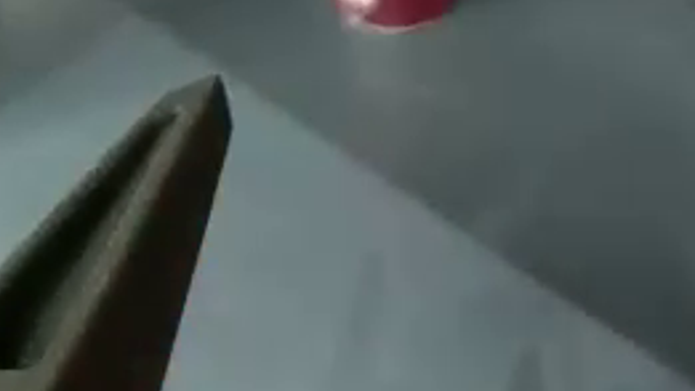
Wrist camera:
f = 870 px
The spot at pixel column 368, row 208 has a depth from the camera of 35.3 cm.
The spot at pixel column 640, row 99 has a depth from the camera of 37.0 cm.
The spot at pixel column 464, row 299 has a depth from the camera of 32.6 cm.
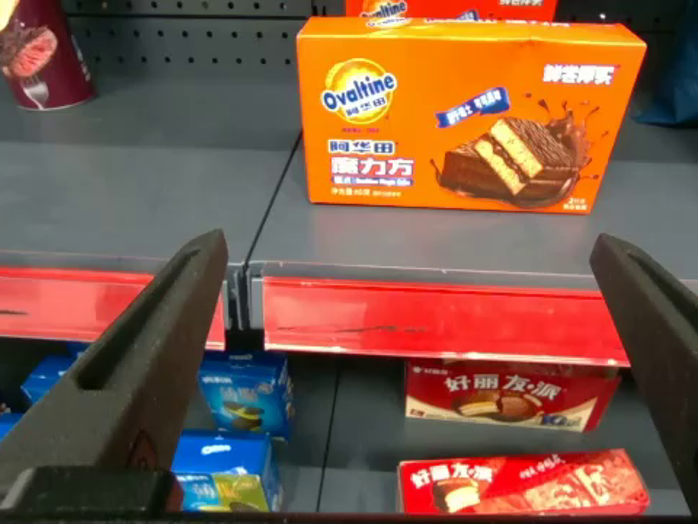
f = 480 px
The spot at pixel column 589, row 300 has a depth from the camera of 23.0 cm.
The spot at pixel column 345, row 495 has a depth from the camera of 53.2 cm.
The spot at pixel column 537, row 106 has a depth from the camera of 23.8 cm.
